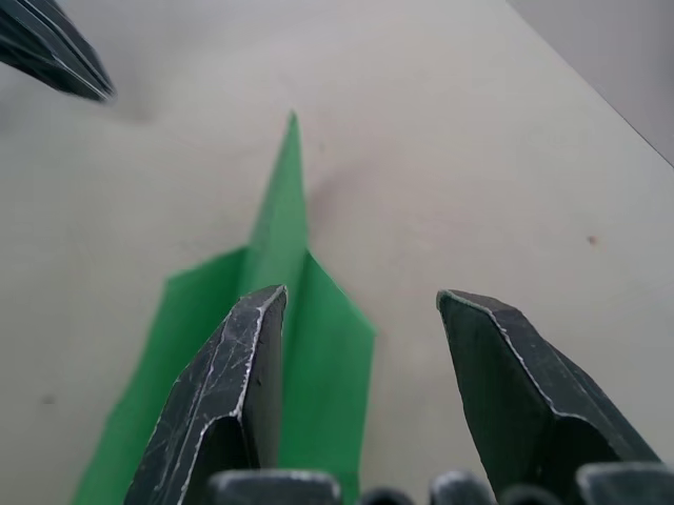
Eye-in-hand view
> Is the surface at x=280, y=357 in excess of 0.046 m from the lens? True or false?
true
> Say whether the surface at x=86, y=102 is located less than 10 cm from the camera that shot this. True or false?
false
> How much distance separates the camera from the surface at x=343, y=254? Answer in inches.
Depth: 6.1 in.
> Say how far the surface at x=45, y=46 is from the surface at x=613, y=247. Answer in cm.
Somewhere around 23.0 cm.
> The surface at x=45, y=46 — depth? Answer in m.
0.153 m or so.
